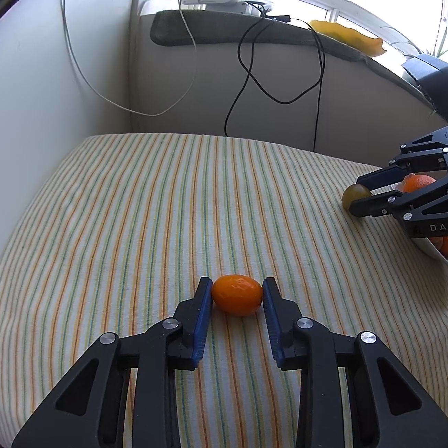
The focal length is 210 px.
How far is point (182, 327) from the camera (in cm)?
7.6
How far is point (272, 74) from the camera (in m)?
0.327
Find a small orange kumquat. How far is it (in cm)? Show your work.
Position in the image: (237, 295)
Edge pixels: (234, 316), (239, 274)
Apparent span = √((239 - 234)² + (316 - 274)²) = 42 px
Physical span ≈ 2.3 cm
Distance from the camera = focal length × physical span / apparent span = 210 × 2.3 / 42 = 11.5 cm
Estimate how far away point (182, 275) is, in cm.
12.6
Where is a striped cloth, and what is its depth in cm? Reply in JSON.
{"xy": [111, 221], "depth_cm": 14.2}
